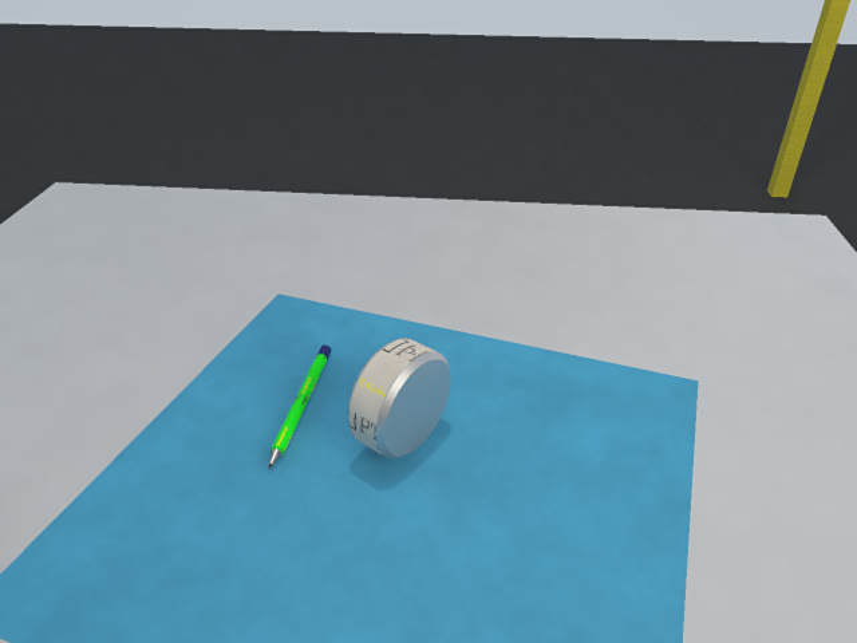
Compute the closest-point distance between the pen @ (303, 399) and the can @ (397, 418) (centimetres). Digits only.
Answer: 5.6
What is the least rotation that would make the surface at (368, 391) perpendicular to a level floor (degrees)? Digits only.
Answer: 40
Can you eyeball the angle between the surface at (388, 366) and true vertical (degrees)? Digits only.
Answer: 71
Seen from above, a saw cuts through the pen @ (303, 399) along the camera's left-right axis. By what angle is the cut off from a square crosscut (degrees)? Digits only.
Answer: 9
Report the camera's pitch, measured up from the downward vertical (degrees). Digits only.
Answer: 55
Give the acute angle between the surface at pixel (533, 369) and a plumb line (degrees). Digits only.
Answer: 90
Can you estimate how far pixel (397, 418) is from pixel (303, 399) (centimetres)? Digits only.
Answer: 11.1
